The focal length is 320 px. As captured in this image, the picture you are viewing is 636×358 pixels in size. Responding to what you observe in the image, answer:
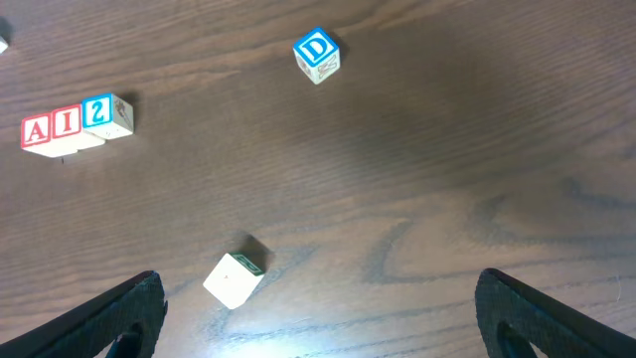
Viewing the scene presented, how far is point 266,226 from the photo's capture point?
0.28 metres

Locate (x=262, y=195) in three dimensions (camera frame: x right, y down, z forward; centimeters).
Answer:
(-4.6, 1.6, 28.5)

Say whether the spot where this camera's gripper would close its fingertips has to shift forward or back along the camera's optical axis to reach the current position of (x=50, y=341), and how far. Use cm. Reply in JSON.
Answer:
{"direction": "back", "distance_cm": 3.4}

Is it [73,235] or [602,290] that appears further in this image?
[73,235]

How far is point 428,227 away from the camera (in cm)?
26.4

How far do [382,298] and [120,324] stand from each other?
21.4 cm

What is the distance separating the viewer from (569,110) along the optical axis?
269 millimetres

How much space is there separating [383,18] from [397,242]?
209 mm

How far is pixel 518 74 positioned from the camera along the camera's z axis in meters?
0.28

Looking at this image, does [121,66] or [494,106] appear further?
[121,66]

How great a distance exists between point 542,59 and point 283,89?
0.23 m

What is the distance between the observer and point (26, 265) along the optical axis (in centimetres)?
29.8

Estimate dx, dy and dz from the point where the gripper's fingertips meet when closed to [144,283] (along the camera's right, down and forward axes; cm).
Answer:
(-4.7, -0.6, -0.7)

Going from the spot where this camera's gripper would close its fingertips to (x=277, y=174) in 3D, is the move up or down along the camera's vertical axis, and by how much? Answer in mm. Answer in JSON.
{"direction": "up", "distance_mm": 38}

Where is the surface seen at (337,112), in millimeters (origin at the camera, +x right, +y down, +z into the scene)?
(20, -59, 293)

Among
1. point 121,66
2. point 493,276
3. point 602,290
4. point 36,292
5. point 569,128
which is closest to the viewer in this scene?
point 493,276

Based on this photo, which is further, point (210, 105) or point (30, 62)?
point (30, 62)

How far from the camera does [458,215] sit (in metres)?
0.26

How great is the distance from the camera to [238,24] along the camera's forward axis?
0.33 metres

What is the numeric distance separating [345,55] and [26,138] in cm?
30.1

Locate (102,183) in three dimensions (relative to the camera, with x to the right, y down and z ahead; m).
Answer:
(-0.203, 0.006, 0.306)

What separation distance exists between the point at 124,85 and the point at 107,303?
1.036 ft

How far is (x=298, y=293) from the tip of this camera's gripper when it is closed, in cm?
18.1

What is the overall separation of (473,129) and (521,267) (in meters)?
0.12

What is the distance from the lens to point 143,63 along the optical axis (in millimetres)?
329

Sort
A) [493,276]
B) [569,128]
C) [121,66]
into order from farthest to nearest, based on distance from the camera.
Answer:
1. [121,66]
2. [569,128]
3. [493,276]

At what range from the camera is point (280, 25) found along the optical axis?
0.32 meters
